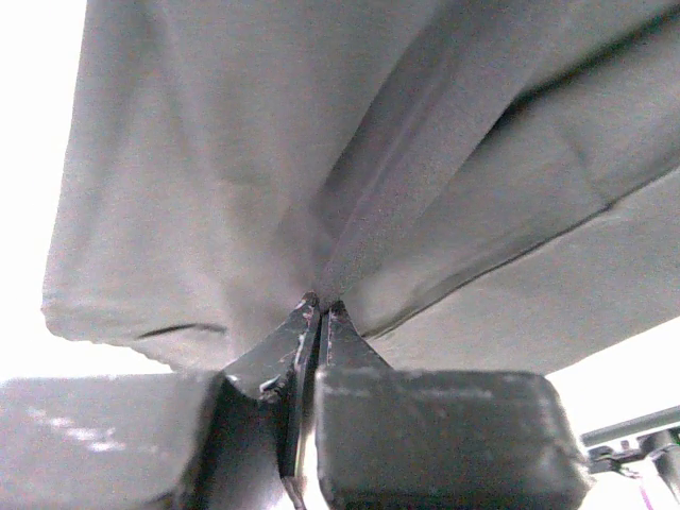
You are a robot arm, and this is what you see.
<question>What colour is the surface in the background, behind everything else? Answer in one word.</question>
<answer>White</answer>
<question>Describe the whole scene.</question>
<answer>A dark two-fingered gripper reaches in from the bottom of the view, with its tips together at a piece of grey fabric. The fabric is creased and folded, and it lies against a bright white background. Part of some other equipment shows in the bottom right corner.</answer>
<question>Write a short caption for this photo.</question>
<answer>Gripper pinching a grey cloth</answer>
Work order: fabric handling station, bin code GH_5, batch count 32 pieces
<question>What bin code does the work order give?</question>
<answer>The bin code is GH_5.</answer>
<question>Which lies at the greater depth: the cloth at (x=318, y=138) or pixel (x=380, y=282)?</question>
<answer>It would be pixel (x=380, y=282).</answer>
